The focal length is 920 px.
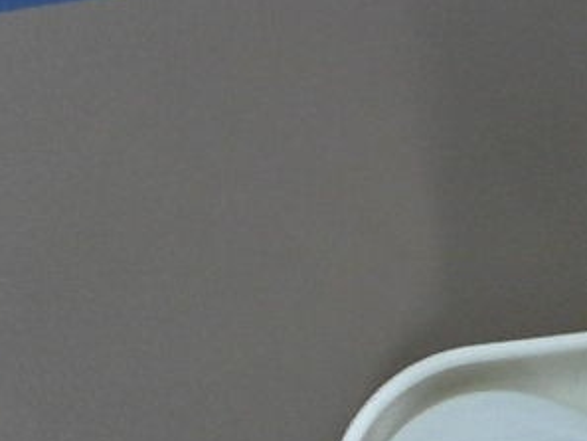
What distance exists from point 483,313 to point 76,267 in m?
0.090

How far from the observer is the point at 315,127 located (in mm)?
202

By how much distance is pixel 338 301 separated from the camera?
0.666 feet

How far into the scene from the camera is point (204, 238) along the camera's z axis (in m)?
0.203

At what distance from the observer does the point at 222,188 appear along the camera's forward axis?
203 millimetres

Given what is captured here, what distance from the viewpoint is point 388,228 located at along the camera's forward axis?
0.663 ft

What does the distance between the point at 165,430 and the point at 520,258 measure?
0.285ft

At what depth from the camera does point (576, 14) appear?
199 mm

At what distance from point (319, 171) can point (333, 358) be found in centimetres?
4.1

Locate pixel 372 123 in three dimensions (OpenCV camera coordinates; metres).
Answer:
(0.017, -0.021, 0.201)

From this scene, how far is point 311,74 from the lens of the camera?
0.201 metres

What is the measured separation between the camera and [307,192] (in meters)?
0.202

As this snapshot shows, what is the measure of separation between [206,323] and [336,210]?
0.125 feet

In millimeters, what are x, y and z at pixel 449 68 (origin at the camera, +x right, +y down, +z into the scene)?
(34, -33, 200)

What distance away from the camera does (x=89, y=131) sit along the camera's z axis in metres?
0.203

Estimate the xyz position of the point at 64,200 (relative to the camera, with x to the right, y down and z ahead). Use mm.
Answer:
(-51, -4, 203)

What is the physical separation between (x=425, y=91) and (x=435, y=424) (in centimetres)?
7.2

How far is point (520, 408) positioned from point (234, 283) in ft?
0.220
